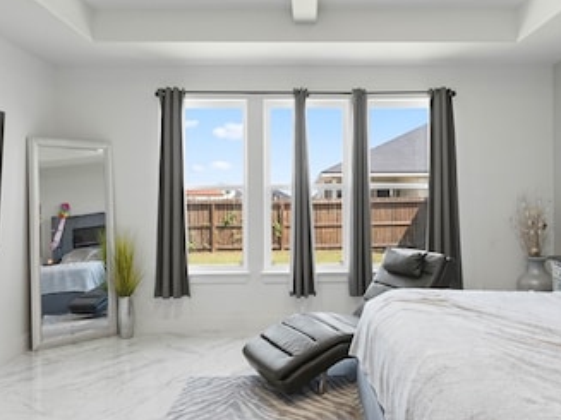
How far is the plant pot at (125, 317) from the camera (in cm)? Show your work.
Edge pixels: (125, 296), (125, 338)
Real size: about 38.3 cm
Apparent size = 338 - 296 = 42 px
Focal length: about 480 px
Distance = focal length * real size / apparent size = 480 * 38.3 / 42 = 437.7 cm
